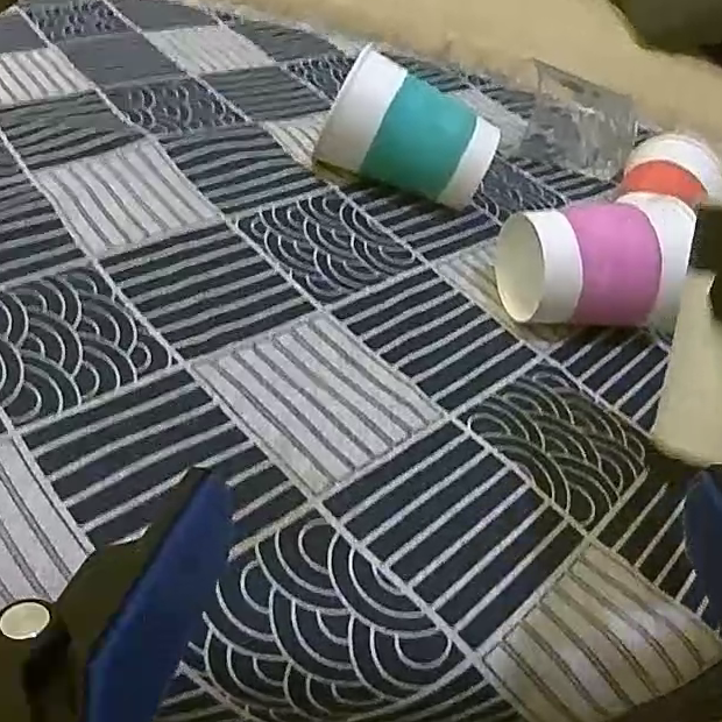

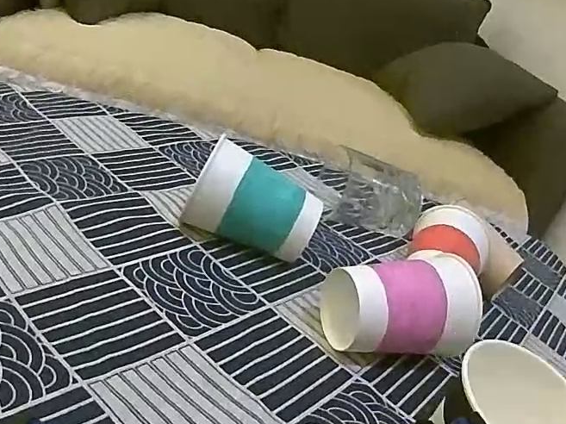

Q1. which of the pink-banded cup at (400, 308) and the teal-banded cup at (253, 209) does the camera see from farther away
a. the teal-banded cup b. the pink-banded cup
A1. a

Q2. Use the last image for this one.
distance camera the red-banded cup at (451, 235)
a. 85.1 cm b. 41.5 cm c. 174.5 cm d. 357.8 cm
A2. b

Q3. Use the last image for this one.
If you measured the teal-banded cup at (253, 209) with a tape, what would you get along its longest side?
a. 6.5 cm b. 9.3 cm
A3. b

